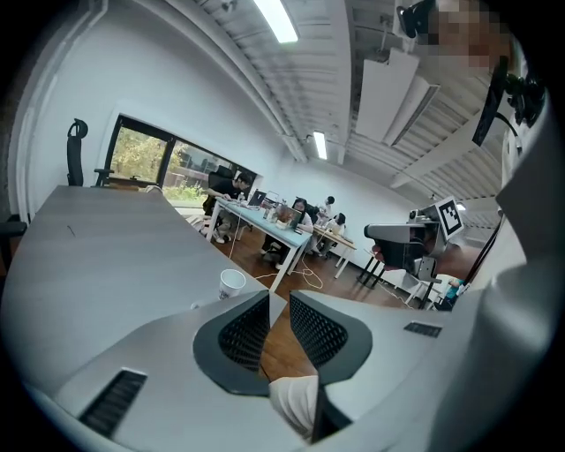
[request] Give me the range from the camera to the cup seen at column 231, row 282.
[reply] 1.3 feet.
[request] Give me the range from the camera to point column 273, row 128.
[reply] 10.4 feet.
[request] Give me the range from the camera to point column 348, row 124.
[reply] 6.1 feet.
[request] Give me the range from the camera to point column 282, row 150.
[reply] 13.3 feet.
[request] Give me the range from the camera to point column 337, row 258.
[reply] 13.1 feet.
